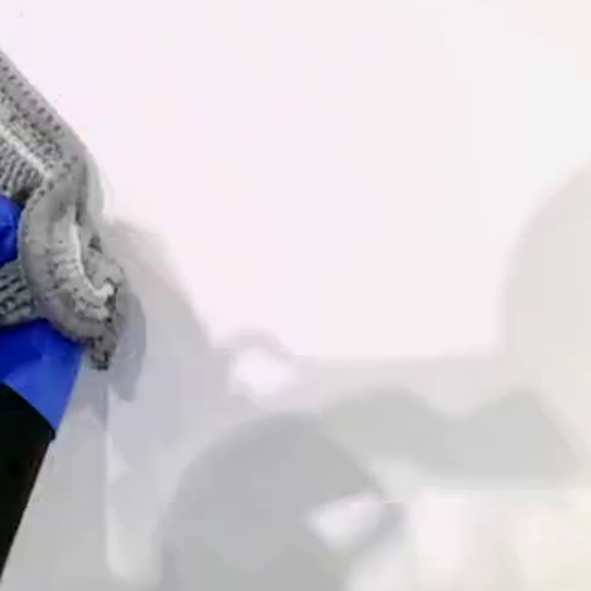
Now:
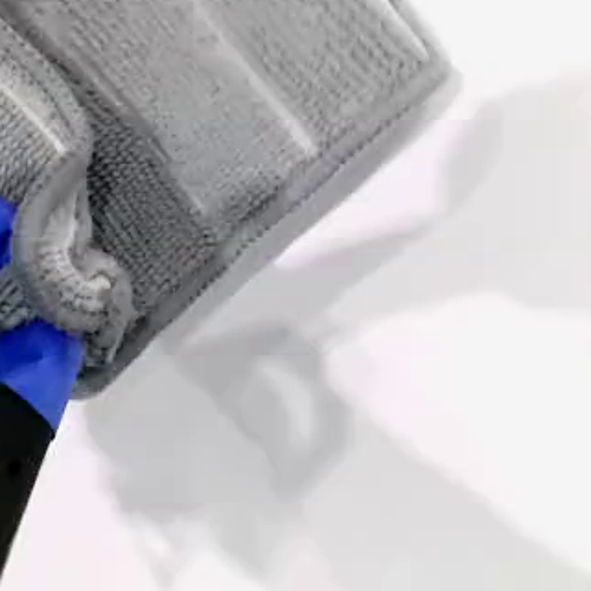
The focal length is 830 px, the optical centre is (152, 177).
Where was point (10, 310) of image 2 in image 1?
moved
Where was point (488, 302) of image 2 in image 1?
out of view
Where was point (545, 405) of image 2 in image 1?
out of view
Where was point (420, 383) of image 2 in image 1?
out of view
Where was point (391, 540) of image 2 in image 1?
out of view
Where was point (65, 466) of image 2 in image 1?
out of view
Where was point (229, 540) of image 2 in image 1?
out of view
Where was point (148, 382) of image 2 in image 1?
out of view
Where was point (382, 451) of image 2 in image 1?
out of view
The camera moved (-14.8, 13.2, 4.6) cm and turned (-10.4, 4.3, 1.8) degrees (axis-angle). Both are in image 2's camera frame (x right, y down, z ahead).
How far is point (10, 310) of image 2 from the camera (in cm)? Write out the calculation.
Match in image 1: it moved, so can't triangulate
Depth by eye ≈ 12.9 cm
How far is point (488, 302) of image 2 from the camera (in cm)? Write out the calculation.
Match in image 1: out of view, so can't triangulate
Depth by eye ≈ 16.5 cm
